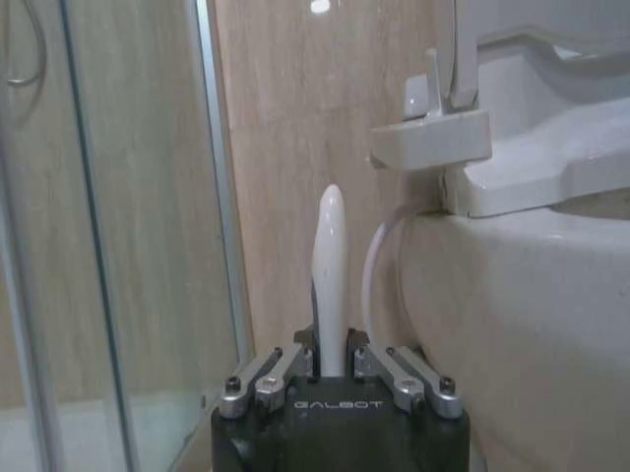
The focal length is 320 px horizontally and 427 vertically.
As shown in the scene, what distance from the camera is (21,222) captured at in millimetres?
319

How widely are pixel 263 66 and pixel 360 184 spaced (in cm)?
28.6

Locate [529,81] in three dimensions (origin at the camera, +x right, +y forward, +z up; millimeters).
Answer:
(246, 365, 140)

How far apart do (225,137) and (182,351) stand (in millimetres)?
346

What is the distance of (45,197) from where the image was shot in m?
0.738

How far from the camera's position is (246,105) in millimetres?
696

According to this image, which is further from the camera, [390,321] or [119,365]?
[390,321]

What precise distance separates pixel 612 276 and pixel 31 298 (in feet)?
1.597

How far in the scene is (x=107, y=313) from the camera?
0.432 m

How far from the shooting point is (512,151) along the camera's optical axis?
35.8 centimetres

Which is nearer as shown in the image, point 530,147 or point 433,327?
point 530,147

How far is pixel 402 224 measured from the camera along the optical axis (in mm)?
523

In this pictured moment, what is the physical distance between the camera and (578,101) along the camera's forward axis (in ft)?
1.216

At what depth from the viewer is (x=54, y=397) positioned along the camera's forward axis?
1.114ft

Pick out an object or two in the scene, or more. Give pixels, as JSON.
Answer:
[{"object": "toilet brush", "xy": [329, 285]}]

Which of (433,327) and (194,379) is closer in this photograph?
(433,327)

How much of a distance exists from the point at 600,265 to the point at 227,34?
28.23 inches

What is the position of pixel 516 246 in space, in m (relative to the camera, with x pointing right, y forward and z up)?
(0.171, 0.270, -0.002)
